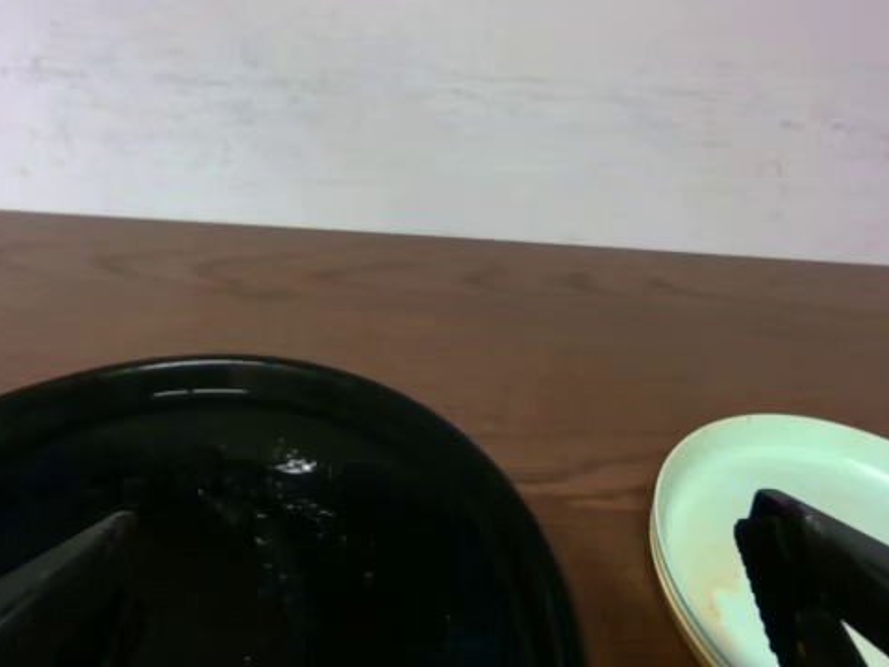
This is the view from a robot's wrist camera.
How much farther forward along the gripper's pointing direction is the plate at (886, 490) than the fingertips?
Looks like 0.180 metres.
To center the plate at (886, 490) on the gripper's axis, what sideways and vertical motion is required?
Shift 0.239 metres right and 0.135 metres down.
